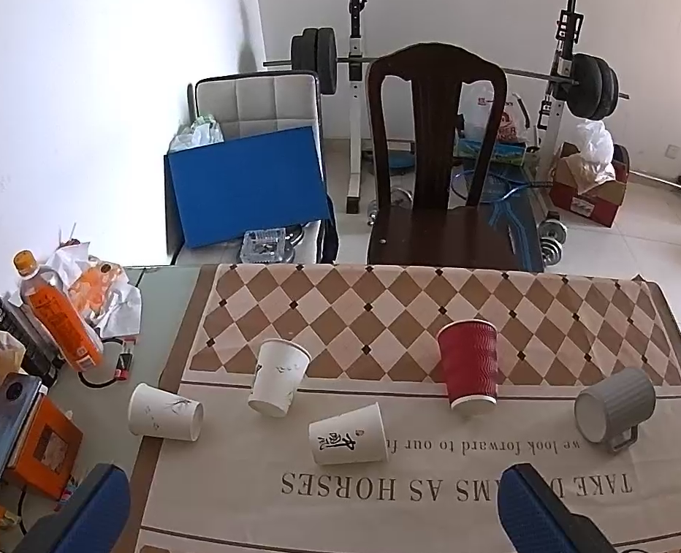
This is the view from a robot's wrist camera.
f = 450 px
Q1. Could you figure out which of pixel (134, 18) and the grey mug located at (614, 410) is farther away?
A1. pixel (134, 18)

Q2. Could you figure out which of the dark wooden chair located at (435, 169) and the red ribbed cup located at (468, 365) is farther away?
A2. dark wooden chair

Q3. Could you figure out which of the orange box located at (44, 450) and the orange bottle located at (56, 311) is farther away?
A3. orange bottle

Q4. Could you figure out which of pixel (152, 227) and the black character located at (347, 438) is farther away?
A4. pixel (152, 227)

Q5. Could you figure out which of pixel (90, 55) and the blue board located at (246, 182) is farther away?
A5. blue board located at (246, 182)

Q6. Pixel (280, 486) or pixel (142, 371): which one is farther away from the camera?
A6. pixel (142, 371)

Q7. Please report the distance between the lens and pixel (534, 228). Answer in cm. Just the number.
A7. 186.0

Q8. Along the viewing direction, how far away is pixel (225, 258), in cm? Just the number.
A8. 128.3

